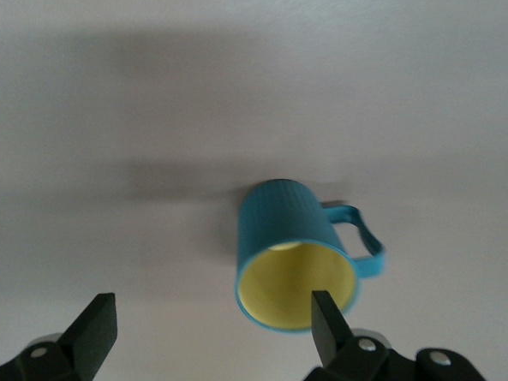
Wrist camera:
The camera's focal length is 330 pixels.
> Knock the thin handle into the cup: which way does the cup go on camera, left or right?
left
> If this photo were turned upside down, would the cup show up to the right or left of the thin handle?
right
